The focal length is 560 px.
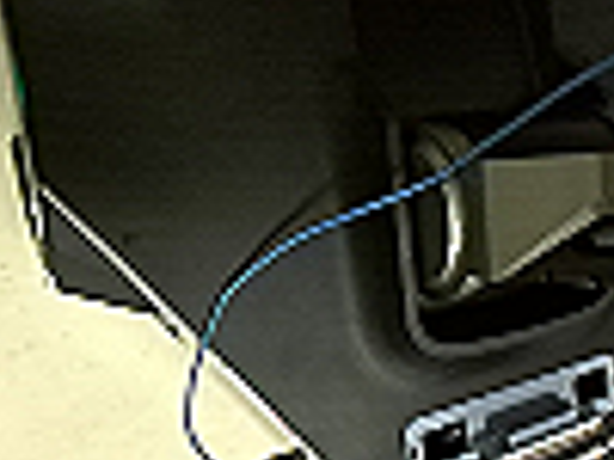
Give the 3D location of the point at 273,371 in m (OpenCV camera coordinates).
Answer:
(-0.023, 0.100, 0.398)

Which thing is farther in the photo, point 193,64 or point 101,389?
point 101,389

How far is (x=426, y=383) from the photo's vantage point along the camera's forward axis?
0.431m

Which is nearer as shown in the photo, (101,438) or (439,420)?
(439,420)

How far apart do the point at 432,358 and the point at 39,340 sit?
465mm

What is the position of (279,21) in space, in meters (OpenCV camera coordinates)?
(-0.019, -0.151, 0.411)

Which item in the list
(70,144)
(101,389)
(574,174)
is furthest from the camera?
(101,389)

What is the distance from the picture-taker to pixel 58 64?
38.6cm

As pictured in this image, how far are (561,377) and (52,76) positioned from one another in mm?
462

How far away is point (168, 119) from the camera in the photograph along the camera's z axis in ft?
1.297

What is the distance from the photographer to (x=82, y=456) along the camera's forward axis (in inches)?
27.51

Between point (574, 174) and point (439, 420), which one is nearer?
point (574, 174)

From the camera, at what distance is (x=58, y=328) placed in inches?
26.69

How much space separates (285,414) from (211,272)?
0.113 m

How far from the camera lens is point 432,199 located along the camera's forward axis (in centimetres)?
36.4

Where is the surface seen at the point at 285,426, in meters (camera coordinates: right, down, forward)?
(-0.014, 0.138, 0.395)

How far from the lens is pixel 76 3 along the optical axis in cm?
38.9

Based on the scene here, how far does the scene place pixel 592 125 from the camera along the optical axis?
1.276ft

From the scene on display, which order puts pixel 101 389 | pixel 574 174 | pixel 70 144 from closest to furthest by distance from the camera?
pixel 574 174 < pixel 70 144 < pixel 101 389

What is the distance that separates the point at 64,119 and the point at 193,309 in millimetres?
147

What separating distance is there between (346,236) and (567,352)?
24.2 cm

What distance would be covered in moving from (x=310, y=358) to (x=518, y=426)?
196 millimetres

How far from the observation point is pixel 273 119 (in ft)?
1.333
